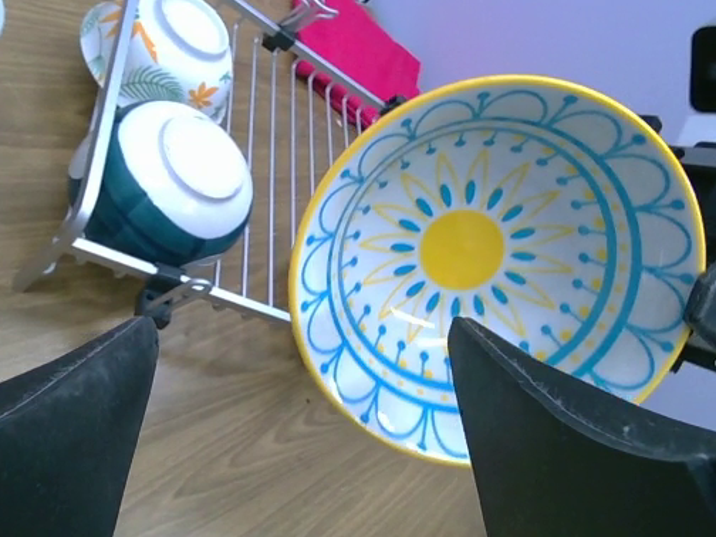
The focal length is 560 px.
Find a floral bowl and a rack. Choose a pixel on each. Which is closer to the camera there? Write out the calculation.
Floral bowl: at (514, 205), depth ≈ 19.2 cm
Rack: at (287, 128), depth ≈ 58.9 cm
Comparison: 19.2 < 58.9
Closer: floral bowl
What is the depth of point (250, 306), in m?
0.36
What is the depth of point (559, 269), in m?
0.19
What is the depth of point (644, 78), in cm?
69.2
